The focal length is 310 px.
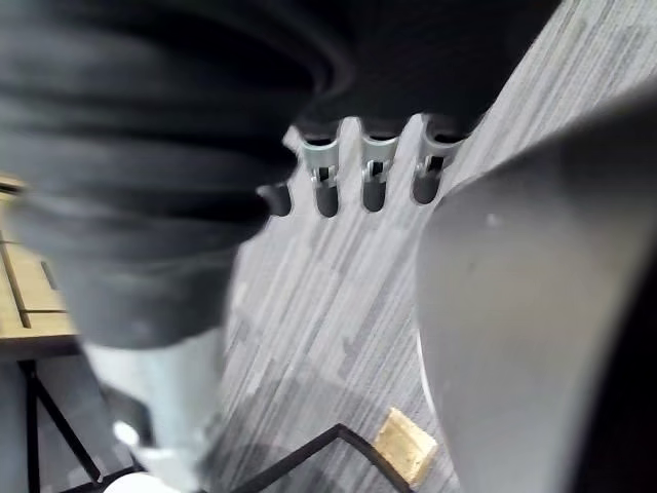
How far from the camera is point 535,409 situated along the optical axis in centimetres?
11.2

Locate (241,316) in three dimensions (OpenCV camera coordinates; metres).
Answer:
(-0.239, 0.179, 0.938)

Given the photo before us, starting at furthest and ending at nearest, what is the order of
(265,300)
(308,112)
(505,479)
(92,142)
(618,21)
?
1. (265,300)
2. (618,21)
3. (505,479)
4. (308,112)
5. (92,142)

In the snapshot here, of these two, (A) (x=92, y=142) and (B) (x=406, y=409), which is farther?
(B) (x=406, y=409)

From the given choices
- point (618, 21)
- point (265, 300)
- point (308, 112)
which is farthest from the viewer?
point (265, 300)

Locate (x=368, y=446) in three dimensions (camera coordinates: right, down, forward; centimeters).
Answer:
(10.2, 40.8, 66.9)

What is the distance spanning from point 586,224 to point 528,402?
0.073m

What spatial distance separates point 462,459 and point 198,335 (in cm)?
13.1

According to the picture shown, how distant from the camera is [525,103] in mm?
581

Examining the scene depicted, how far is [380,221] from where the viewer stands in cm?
72.4

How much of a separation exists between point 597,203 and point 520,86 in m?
0.677

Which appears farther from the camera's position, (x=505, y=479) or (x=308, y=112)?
(x=505, y=479)

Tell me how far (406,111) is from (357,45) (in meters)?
0.032

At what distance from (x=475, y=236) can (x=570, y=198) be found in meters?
0.026

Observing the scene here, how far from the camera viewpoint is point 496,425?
0.120 meters

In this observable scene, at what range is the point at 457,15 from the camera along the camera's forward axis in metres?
0.060

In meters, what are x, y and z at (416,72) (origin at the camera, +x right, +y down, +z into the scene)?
(0.022, -0.043, 0.072)

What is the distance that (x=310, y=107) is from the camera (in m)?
0.077

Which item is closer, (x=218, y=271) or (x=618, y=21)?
(x=218, y=271)

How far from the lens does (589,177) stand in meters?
0.077

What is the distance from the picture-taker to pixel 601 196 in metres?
0.074

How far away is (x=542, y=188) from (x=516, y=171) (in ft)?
0.043

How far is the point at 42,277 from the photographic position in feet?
3.242
